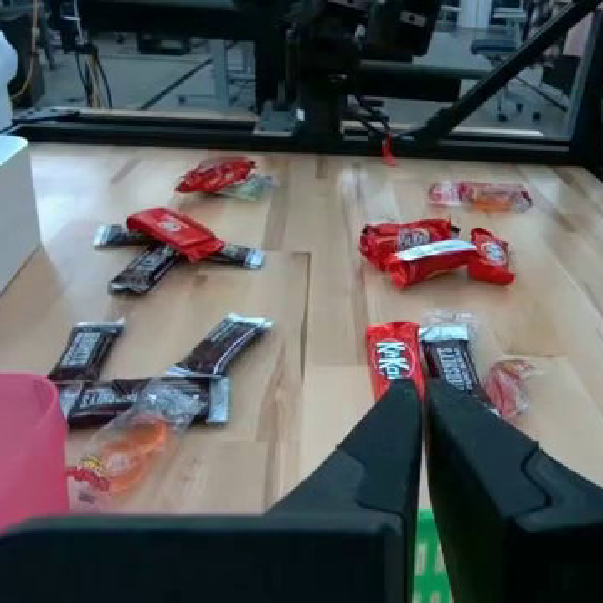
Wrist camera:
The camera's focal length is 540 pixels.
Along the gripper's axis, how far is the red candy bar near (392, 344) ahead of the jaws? 0.212 metres or so.
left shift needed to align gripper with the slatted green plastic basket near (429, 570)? no
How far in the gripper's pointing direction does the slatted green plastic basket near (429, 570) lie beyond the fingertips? 0.078 metres along the approach axis.
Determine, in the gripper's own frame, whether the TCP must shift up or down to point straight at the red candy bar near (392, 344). You'd move down.
